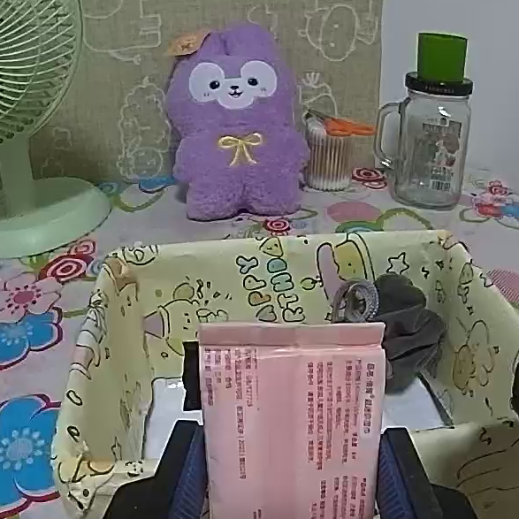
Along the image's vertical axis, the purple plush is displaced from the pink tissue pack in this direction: up.
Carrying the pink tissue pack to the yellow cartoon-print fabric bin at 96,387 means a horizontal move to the left in the frame.
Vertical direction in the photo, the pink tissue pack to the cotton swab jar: up.
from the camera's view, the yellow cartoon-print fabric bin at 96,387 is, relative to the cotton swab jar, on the left.
